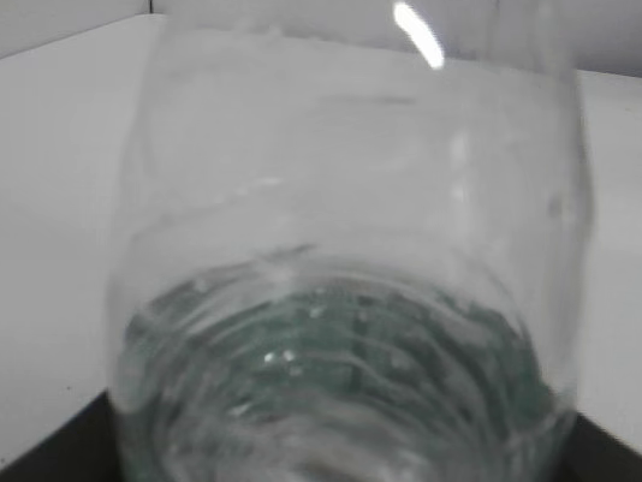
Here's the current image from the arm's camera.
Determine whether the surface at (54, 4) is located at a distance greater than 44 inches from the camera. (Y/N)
N.
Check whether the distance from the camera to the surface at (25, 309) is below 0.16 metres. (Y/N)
N.
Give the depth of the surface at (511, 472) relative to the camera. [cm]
Looks like 9.1 centimetres.
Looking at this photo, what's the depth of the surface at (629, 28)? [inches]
It's roughly 22.3 inches from the lens.
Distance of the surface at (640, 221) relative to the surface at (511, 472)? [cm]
My estimate is 29.7 centimetres.
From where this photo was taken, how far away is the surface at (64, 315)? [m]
Estimated at 0.230 metres.
